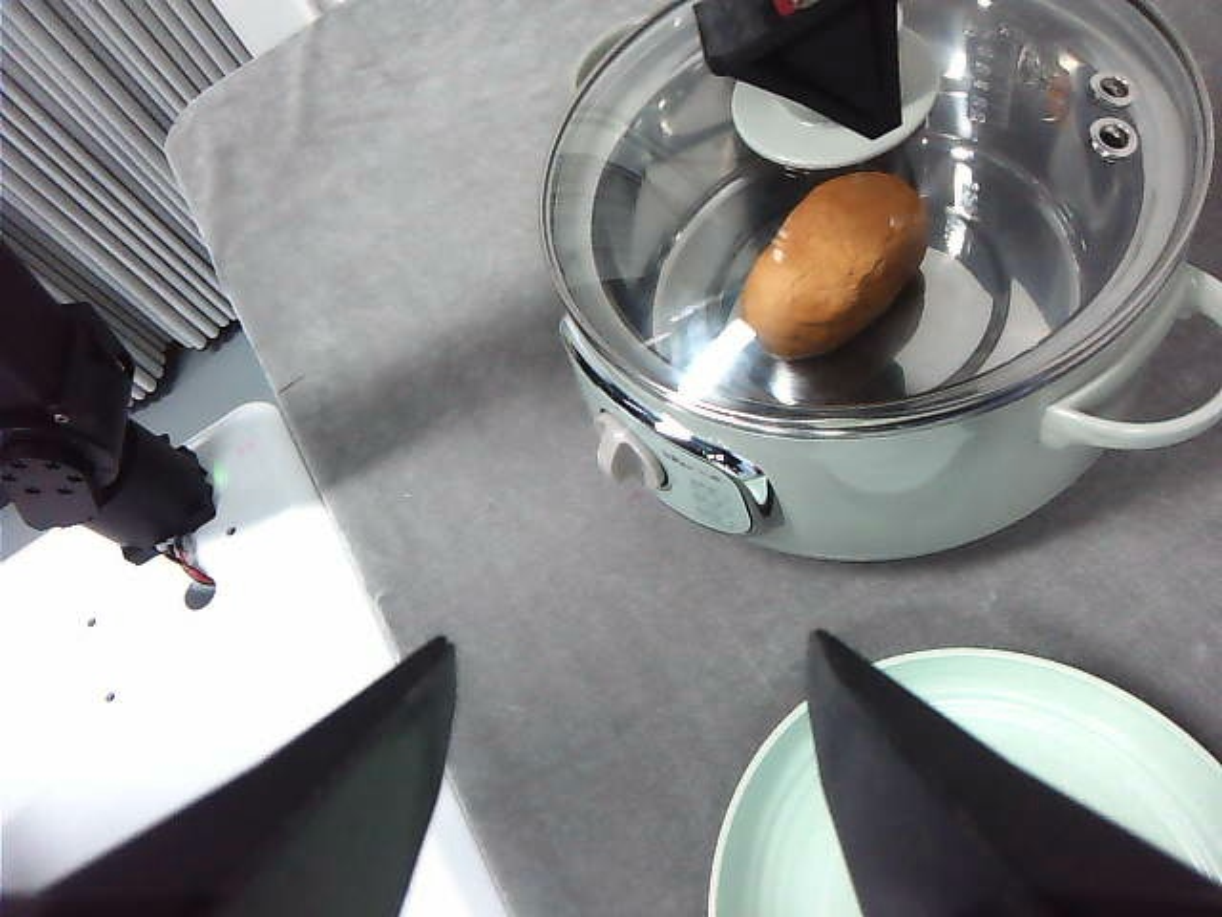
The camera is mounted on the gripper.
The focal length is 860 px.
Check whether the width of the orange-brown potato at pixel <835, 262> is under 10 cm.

yes

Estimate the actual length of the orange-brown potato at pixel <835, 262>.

8.8 cm

